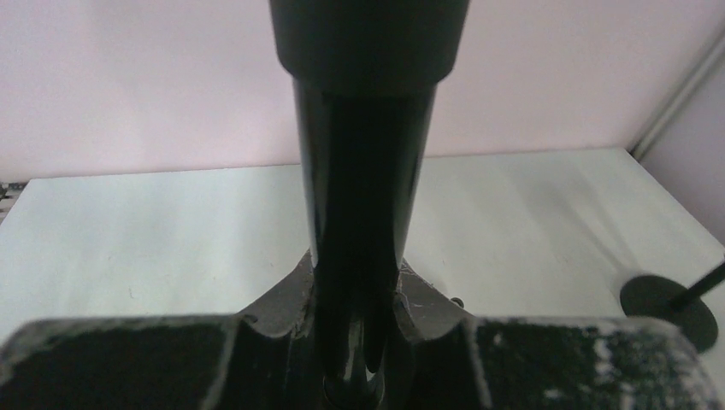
Query: Of pixel (318, 245) and pixel (42, 125), is the latter farther from the camera?
Result: yes
Query: Would you say pixel (514, 17) sits under 0.7 m away from the camera?
Result: yes
Query: For this image, determine the depth of pixel (24, 213). Tell me briefly.
Result: The distance from the camera to pixel (24, 213) is 0.543 m.
Query: Pixel (581, 221) farther than pixel (28, 240) by? Tell me briefly.
Result: From the camera, pixel (581, 221) is more distant than pixel (28, 240) by 0.098 m.
